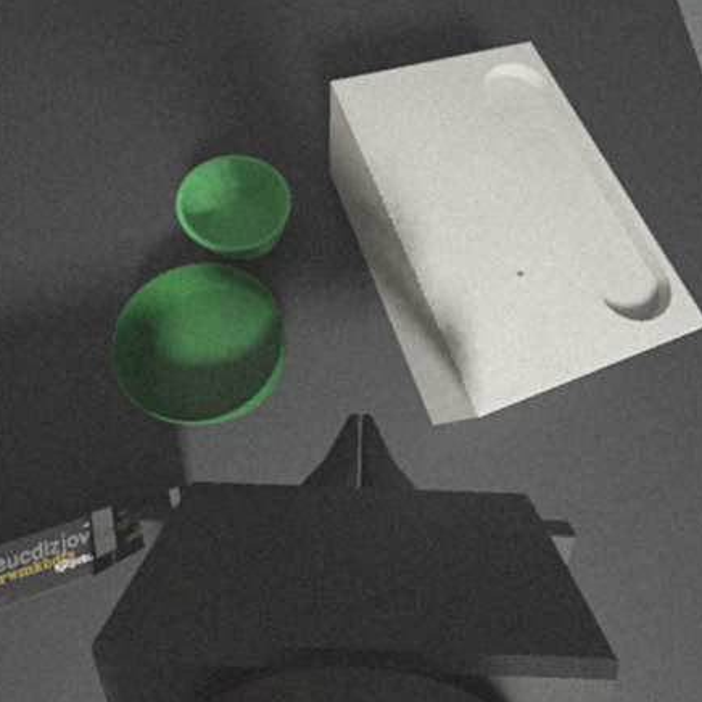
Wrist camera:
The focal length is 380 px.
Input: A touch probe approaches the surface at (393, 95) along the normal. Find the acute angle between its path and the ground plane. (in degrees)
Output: Roughly 90°.
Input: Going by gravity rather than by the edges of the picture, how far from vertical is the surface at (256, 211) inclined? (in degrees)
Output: Roughly 90°.
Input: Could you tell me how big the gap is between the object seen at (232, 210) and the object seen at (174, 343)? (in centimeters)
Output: Roughly 1.0 cm.
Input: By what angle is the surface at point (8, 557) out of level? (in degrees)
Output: Roughly 0°.
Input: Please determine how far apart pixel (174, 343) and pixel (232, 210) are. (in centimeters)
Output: Roughly 10.4 cm.
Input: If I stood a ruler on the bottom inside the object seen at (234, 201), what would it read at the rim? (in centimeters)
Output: Roughly 2.8 cm.
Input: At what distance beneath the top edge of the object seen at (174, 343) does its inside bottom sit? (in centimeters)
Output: Roughly 3.0 cm.
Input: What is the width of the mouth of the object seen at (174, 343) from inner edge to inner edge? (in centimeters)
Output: Roughly 9.3 cm.
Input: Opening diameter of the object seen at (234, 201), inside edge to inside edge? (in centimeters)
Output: Roughly 6.6 cm.
